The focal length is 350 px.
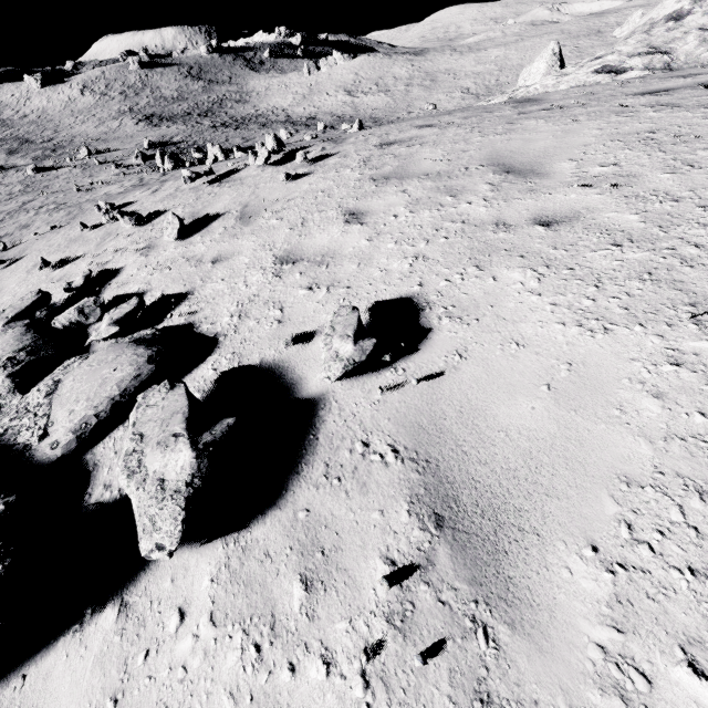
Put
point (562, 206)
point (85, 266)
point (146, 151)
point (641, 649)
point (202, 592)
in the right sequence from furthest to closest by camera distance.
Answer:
1. point (146, 151)
2. point (85, 266)
3. point (562, 206)
4. point (202, 592)
5. point (641, 649)

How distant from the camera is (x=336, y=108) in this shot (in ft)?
177

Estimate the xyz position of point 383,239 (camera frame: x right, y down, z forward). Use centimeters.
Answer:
(33, -129, 399)

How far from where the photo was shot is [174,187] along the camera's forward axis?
1052 centimetres

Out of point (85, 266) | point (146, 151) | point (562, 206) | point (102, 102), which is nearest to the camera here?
point (562, 206)

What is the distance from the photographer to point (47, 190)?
2783 centimetres

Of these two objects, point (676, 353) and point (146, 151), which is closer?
point (676, 353)

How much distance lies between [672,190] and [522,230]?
1.21 meters

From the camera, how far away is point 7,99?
76625 millimetres

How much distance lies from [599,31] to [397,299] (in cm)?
7669

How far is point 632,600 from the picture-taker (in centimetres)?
137

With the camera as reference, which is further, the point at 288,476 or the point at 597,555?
the point at 288,476

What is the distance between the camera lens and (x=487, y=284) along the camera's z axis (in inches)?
115

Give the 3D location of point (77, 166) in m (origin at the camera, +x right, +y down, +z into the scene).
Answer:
(-29.12, -19.78, 37.34)

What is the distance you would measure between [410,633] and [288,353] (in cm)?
215

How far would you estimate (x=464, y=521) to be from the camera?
1.74 m

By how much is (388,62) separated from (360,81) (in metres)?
8.65

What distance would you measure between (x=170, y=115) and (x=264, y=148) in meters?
71.8

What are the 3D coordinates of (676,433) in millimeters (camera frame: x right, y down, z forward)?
(1571, 385, 1725)

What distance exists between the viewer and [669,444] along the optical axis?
1700 mm

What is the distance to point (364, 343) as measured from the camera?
2.50m

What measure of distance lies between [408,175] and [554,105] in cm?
322

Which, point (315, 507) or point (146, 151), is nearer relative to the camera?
point (315, 507)
